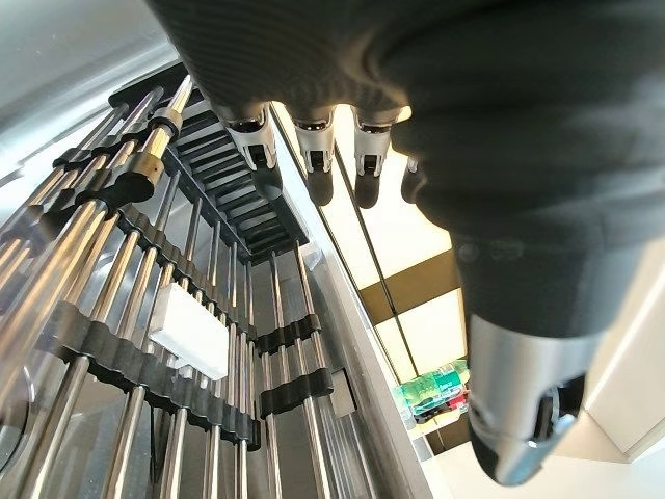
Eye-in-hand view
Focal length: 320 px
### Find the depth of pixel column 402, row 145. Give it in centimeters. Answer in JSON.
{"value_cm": 6.4}

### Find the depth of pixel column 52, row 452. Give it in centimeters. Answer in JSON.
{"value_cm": 10.8}

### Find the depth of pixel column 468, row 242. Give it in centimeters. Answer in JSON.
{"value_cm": 6.2}

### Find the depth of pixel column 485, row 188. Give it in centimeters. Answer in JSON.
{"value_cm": 5.4}

